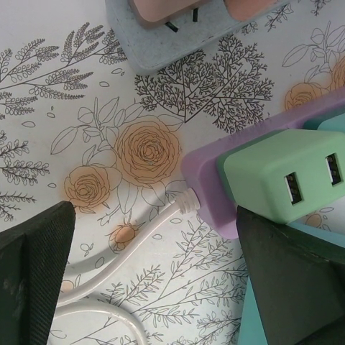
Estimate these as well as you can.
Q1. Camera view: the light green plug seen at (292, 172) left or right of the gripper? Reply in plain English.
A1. Right, I think.

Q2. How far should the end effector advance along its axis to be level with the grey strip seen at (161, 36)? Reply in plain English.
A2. That'd be 5.5 centimetres.

